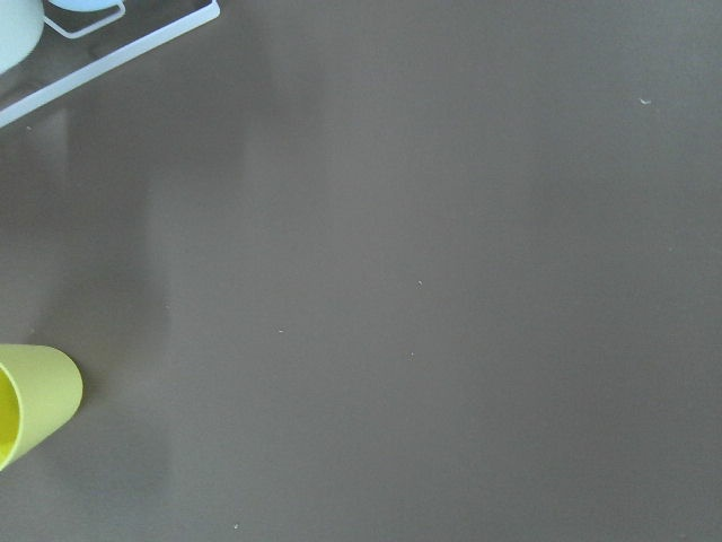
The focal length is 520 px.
### Measure the spot at pixel column 84, row 306 to the spot at pixel column 610, row 517, straight line. Answer in inches. Format: JSON
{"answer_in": 15.1}

### please estimate depth for the spot at pixel column 610, row 517
Answer in inches. Format: JSON
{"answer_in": 13.8}

### what is distance of the spot at pixel column 554, row 388 to the camera
Answer in inches. Format: JSON
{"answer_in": 13.9}

### Checking: how far is the spot at pixel column 463, row 201 from my camera right now in inches? Format: JSON
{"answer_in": 14.1}

### From the camera, how far is the spot at pixel column 44, row 265 in inches? Format: JSON
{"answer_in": 14.1}

### Give the depth of the spot at pixel column 404, row 174 relative to the camera. Answer in inches. Format: JSON
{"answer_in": 14.1}

### Along the viewing direction, how far away is the spot at pixel column 395, row 125 in inches? Format: JSON
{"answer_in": 14.2}

